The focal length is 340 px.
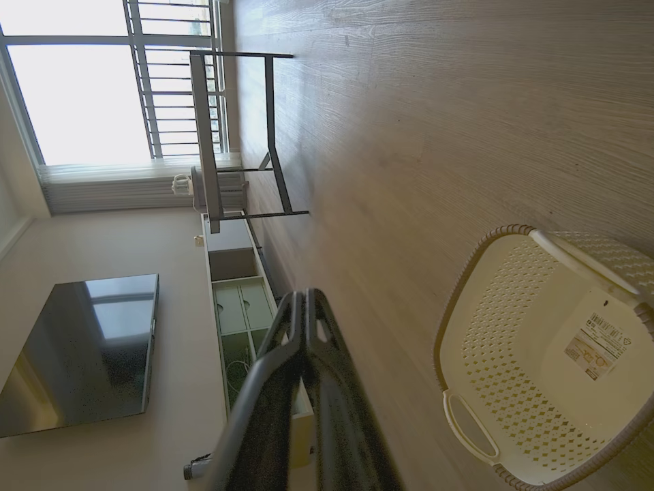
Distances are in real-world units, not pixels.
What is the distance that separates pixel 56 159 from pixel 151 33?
1.515m

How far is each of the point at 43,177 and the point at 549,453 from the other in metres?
3.918

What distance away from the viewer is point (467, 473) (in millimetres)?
727

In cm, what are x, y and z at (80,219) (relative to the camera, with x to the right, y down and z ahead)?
(-231.2, -23.9, 297.3)

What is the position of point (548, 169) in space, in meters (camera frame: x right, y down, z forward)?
(0.314, -0.108, 0.497)

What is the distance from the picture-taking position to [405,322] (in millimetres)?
910

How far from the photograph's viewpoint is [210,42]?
123.60 inches

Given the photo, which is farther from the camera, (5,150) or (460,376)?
(5,150)

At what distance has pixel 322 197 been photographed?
141.5cm

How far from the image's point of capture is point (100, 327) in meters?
1.838

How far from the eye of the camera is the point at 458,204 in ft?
2.216

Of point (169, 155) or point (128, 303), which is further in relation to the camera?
point (169, 155)

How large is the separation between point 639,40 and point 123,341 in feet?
7.112

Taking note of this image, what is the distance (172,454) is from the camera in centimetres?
142.1

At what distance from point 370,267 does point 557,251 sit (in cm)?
74.7

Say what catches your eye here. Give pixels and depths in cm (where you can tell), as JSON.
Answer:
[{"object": "dark-legged table", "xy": [206, 136]}, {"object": "low cabinet", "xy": [238, 307], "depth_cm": 185.4}, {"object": "black television", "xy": [78, 355], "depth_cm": 166.5}]

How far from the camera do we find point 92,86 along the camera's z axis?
2.918 meters
